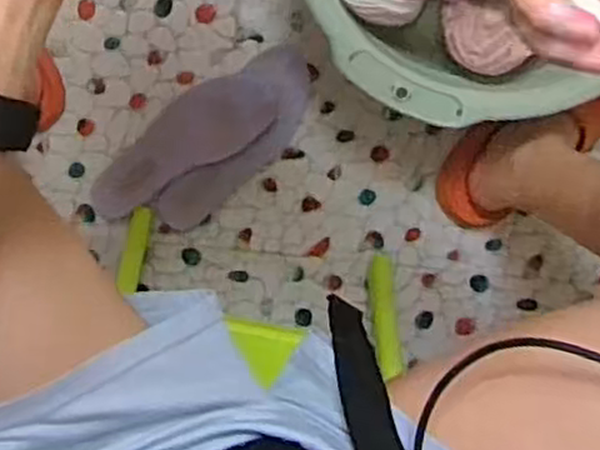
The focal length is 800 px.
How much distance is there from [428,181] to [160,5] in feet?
1.049

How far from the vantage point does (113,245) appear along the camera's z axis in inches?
31.90

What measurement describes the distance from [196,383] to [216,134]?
317 mm

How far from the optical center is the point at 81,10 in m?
0.739

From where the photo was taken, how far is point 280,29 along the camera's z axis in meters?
0.767

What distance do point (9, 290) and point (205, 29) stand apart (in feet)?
1.426

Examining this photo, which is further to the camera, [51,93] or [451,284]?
[451,284]

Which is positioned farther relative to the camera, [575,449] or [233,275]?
[233,275]

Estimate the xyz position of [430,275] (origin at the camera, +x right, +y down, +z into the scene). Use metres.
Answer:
(0.125, 0.048, 0.844)

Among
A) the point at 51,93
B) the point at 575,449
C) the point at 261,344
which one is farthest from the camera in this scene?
the point at 51,93

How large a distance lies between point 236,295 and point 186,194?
0.120m

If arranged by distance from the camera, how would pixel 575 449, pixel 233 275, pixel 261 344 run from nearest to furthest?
pixel 575 449 < pixel 261 344 < pixel 233 275

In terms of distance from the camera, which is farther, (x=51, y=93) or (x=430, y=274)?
(x=430, y=274)

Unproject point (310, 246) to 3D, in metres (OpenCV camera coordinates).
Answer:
(0.005, 0.020, 0.834)

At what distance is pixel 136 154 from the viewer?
0.791 meters

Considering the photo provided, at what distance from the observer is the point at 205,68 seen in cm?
77.4

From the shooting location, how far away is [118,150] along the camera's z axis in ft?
2.581

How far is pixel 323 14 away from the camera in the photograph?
2.143 ft

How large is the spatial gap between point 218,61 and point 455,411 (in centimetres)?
40.9

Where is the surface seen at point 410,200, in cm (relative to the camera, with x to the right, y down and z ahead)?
(10.5, -2.7, 82.5)

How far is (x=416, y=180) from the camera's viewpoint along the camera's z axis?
32.34 inches

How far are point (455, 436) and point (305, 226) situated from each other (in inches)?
13.56

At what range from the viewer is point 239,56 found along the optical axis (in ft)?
2.537
